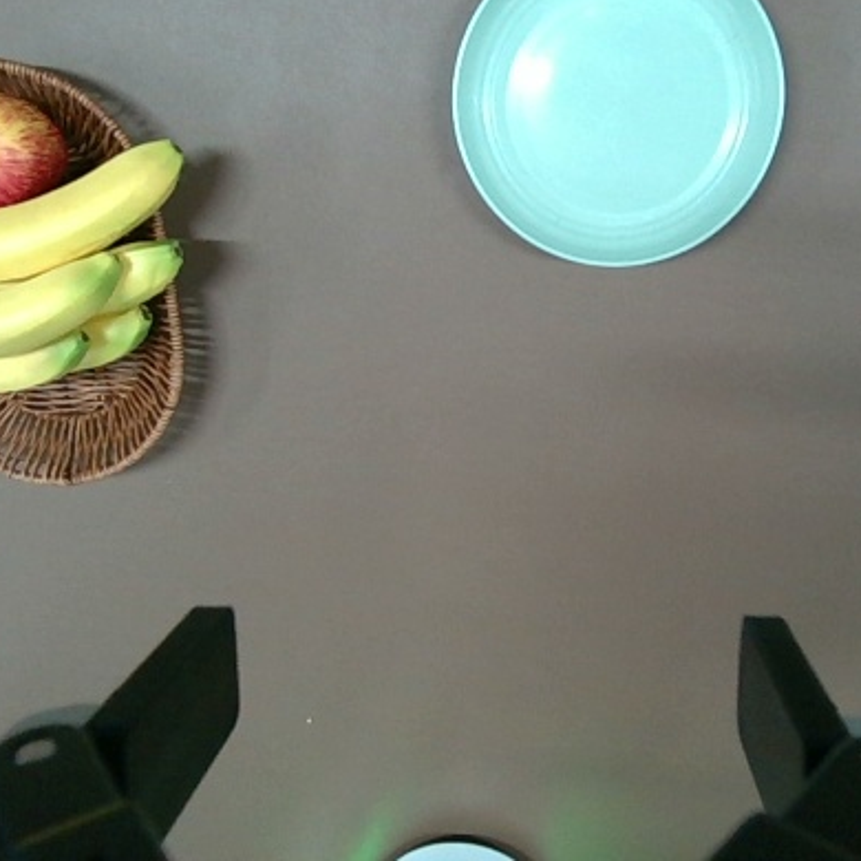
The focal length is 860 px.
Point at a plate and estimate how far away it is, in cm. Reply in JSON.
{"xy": [617, 76], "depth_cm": 52.6}
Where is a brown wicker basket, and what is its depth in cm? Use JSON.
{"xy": [78, 429], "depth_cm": 59.7}
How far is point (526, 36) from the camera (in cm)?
52.0
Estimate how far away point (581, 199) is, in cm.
54.6
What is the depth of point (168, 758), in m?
0.12
